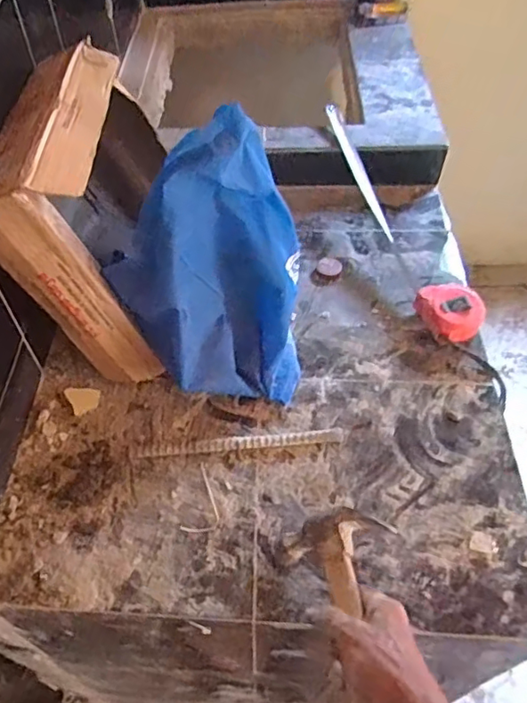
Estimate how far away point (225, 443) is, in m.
0.683
